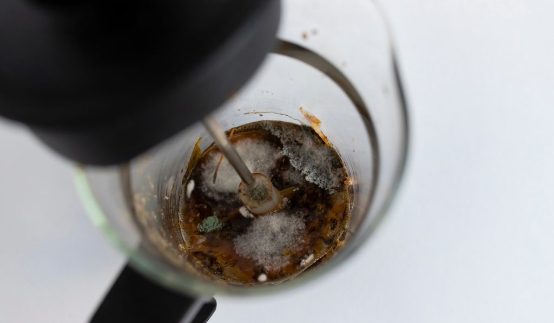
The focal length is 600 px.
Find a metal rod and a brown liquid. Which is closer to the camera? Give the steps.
Metal rod: pixel (228, 150), depth ≈ 24.3 cm
Brown liquid: pixel (271, 232), depth ≈ 29.6 cm
Compare the depths: 24.3 < 29.6
Answer: metal rod
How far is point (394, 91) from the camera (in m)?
0.233
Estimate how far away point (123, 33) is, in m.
0.177
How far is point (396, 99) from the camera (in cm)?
23.2
